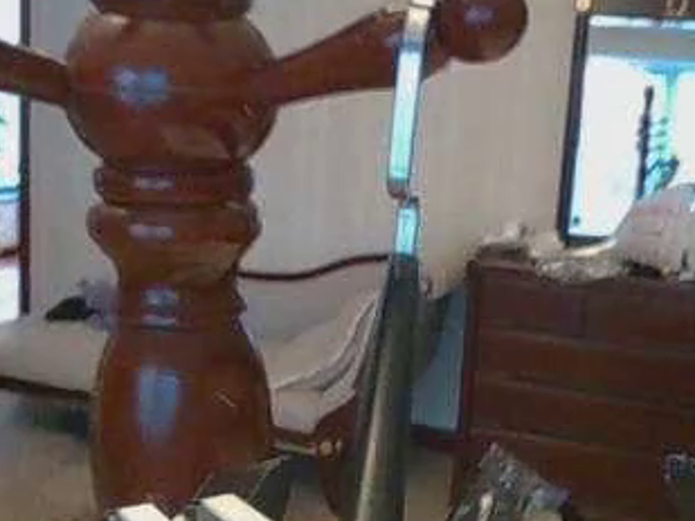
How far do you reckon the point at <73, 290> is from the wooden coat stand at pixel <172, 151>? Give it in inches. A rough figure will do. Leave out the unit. 156
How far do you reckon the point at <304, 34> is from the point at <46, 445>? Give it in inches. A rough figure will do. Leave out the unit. 74
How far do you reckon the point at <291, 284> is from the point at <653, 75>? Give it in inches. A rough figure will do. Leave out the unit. 64
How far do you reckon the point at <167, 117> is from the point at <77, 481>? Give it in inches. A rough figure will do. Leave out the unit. 120
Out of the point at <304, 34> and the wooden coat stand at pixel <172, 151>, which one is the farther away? point at <304, 34>
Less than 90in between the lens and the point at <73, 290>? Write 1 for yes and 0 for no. 0
